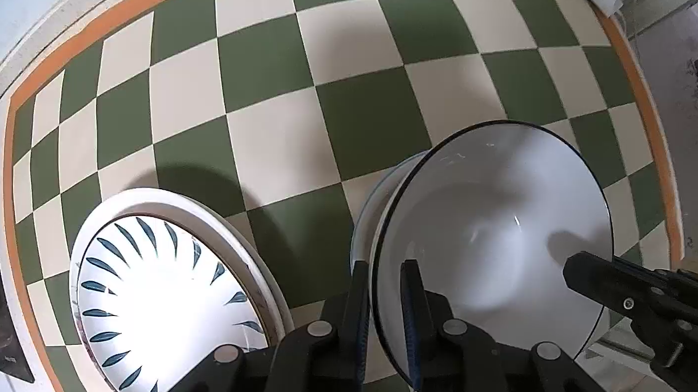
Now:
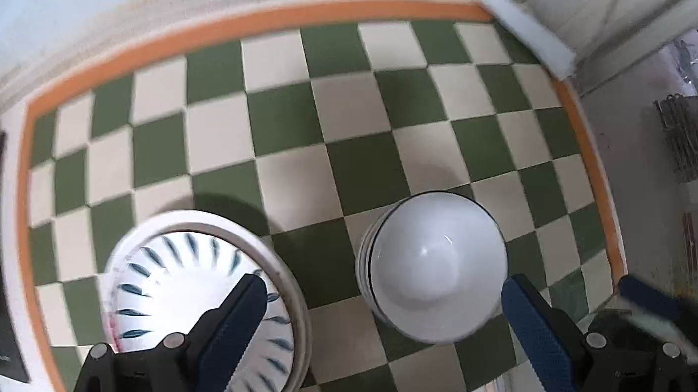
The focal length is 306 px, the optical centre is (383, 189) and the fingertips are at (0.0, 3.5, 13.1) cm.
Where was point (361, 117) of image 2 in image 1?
[364, 52]
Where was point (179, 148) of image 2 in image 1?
[143, 114]
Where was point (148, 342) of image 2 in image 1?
[120, 347]
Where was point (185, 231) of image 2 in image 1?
[136, 215]
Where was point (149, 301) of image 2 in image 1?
[114, 299]
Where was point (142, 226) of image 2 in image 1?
[96, 213]
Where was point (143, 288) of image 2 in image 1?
[106, 285]
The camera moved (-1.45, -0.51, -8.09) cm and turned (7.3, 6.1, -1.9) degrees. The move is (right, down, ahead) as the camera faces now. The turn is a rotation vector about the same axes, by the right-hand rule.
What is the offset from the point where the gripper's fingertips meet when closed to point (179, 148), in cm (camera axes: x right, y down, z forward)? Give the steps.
In image 1: (143, 114)
Lens distortion: too large to triangulate
Estimated depth: about 26.2 cm
Right of the camera: about -21.0 cm
Down from the camera: about -4.2 cm
Offset = (right, down, depth) - fingertips = (-21.0, -4.2, 26.2) - (0.0, 3.5, 13.1) = (-21.0, -7.7, 13.1) cm
Would the fingertips close on that exact spot? no
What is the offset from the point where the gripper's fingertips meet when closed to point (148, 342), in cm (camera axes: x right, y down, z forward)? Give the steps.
In image 1: (120, 347)
Lens distortion: too large to triangulate
Estimated depth: about 19.0 cm
Right of the camera: about -21.4 cm
Down from the camera: about 14.0 cm
Offset = (right, down, depth) - fingertips = (-21.4, 14.0, 19.0) - (0.0, 3.5, 13.1) = (-21.4, 10.5, 5.9) cm
Would the fingertips close on that exact spot? no
